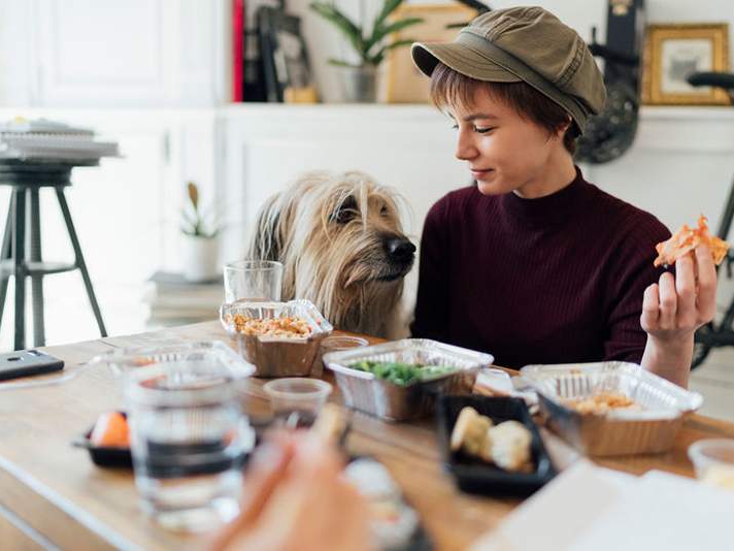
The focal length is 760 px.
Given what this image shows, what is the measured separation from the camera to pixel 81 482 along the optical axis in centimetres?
90

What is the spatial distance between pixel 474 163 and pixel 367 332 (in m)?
0.55

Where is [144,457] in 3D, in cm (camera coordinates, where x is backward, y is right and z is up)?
(-78, -23, -19)

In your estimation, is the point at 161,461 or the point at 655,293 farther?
the point at 655,293

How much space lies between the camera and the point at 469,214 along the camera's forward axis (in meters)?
1.99

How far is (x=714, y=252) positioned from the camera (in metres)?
1.26

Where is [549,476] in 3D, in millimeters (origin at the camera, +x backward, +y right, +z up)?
(-879, 213, -233)

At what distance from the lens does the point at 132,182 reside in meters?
4.29

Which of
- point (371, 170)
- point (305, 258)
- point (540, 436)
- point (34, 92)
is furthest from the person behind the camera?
point (34, 92)

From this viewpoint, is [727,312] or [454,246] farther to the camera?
[727,312]

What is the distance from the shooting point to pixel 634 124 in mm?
2936

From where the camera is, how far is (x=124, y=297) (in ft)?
14.5

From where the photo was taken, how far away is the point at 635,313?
1.61m

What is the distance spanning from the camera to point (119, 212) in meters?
4.37

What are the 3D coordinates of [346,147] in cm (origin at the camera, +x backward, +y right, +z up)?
(-370, -10, 63)

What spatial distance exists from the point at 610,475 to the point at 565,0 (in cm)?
286

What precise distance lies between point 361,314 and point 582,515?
119cm

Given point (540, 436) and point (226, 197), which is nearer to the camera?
point (540, 436)

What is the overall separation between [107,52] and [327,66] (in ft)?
4.06

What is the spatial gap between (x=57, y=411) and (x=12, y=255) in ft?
6.87

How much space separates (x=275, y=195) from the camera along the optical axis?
2055mm

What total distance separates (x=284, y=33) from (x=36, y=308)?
186cm

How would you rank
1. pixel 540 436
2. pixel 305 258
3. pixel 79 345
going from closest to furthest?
1. pixel 540 436
2. pixel 79 345
3. pixel 305 258
